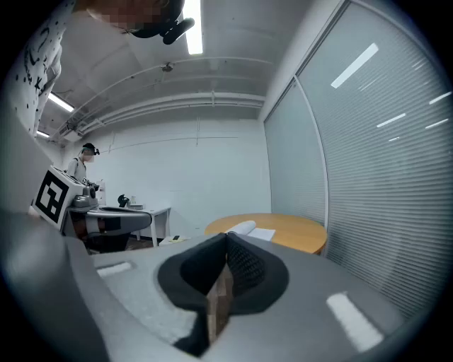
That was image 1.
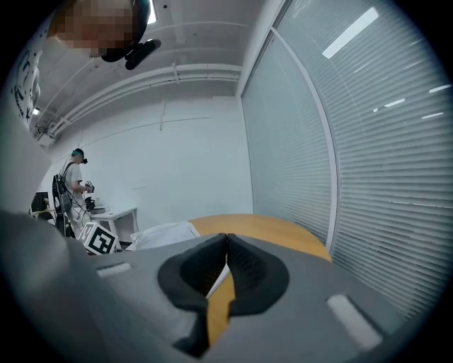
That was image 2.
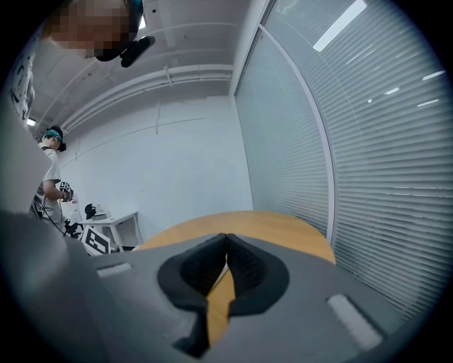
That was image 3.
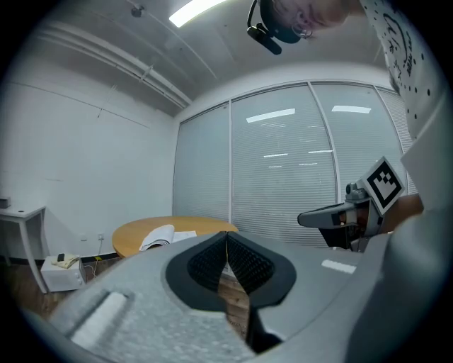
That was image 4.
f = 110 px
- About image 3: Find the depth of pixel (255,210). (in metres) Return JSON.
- {"answer_m": 1.42}
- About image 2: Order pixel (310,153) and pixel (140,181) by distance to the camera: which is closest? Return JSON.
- {"answer": "pixel (310,153)"}
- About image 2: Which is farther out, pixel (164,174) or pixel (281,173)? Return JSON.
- {"answer": "pixel (164,174)"}
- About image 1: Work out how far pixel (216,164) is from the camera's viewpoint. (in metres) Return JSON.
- {"answer_m": 2.16}
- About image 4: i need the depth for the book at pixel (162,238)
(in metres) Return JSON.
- {"answer_m": 0.48}
